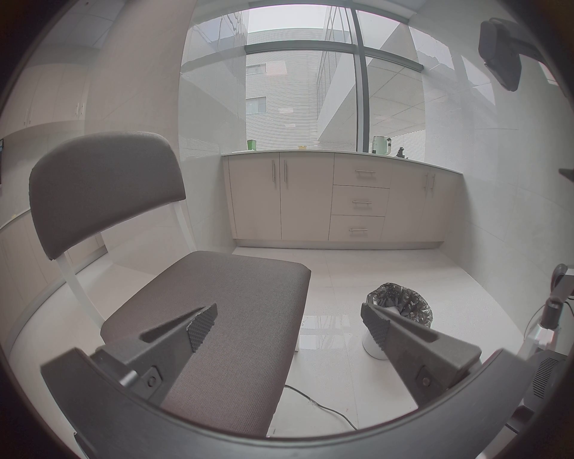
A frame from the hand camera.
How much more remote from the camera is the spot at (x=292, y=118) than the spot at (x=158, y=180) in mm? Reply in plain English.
The gap is 1091 mm.
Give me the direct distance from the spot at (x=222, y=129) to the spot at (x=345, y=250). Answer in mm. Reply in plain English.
I get 1366 mm.
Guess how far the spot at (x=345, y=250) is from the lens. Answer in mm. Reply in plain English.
The camera is 1288 mm from the spot at (x=345, y=250).
